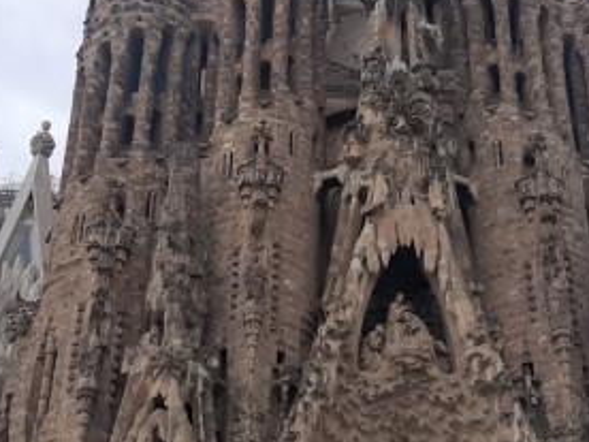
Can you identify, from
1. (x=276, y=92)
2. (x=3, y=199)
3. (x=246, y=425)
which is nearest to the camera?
(x=246, y=425)

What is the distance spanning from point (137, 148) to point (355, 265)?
6.48m

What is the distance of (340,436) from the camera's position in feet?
68.4

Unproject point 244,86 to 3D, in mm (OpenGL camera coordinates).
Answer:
(-1170, 3126, -26666)

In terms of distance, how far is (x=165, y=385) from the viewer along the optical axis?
67.2 feet

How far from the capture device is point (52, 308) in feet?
76.8

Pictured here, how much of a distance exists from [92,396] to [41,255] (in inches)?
583

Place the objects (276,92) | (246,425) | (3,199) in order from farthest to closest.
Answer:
(3,199), (276,92), (246,425)

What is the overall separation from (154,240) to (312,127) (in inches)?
191

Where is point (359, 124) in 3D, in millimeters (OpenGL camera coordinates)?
(1401, 2063, -24633)

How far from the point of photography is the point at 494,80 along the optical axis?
2765 cm

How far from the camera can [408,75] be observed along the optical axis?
24.9 meters

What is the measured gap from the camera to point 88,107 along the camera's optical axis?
26859mm

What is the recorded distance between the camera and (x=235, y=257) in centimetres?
2356

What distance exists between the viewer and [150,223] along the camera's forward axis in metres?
24.9

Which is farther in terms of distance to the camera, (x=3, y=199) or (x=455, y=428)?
(x=3, y=199)

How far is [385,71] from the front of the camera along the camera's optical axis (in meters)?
25.3

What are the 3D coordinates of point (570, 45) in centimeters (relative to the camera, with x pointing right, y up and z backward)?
(705, 446, -2929)

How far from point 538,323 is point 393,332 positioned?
3168 millimetres

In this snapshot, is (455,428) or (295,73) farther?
(295,73)

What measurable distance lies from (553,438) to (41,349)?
10.2 m

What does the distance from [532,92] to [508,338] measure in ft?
22.1

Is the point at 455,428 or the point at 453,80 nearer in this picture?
the point at 455,428
